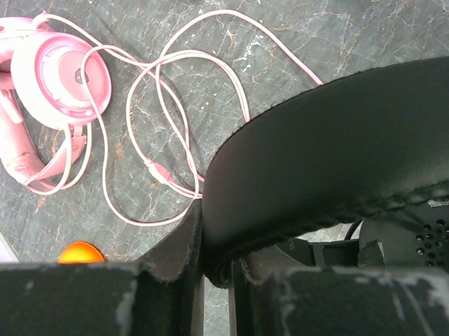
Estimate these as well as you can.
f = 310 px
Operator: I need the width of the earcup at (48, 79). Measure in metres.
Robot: roughly 0.099 metres
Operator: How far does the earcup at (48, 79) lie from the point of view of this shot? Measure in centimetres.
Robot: roughly 30.5 centimetres
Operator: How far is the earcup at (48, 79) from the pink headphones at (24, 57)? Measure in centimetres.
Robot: roughly 2.9 centimetres
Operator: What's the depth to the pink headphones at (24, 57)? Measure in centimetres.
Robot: roughly 29.8 centimetres
